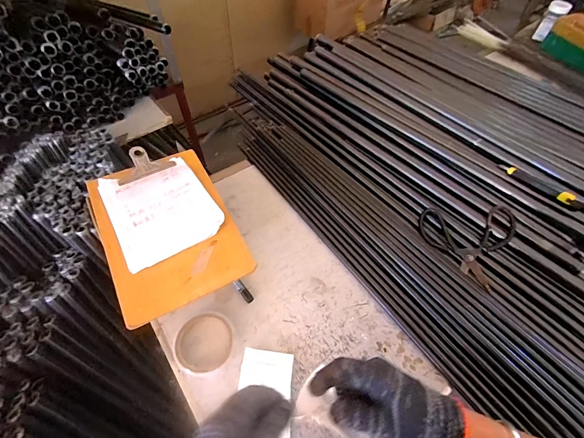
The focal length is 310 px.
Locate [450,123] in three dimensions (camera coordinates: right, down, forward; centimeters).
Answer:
(36.2, -21.7, 70.9)

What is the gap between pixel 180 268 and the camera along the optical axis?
1.525ft

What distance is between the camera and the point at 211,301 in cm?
55.5

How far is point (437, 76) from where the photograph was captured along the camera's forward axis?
2.800 ft

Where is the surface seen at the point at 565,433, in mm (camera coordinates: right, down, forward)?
(386, 304, 439)

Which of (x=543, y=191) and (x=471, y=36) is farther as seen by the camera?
(x=471, y=36)

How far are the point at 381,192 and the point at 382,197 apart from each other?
1.3 cm

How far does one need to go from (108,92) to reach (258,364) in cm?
71.3

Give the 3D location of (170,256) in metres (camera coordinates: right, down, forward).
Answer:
(-0.187, 0.057, 0.475)

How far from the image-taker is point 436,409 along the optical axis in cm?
29.9

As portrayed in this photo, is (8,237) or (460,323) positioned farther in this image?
(8,237)

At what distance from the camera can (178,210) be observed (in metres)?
0.52

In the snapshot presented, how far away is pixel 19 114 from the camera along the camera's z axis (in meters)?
0.67

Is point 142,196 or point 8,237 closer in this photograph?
point 142,196

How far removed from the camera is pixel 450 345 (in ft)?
1.68

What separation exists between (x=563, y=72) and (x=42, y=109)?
1.45 metres

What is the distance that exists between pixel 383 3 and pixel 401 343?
2.07 meters

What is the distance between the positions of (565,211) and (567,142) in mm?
241

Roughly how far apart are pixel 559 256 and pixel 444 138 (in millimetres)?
320

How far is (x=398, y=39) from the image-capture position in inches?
39.14

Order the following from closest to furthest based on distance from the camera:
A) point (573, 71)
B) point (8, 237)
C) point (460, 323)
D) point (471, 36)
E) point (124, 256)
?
point (124, 256) → point (460, 323) → point (8, 237) → point (573, 71) → point (471, 36)

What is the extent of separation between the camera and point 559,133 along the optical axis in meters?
0.75

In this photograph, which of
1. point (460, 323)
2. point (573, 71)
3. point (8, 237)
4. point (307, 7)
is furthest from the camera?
point (307, 7)
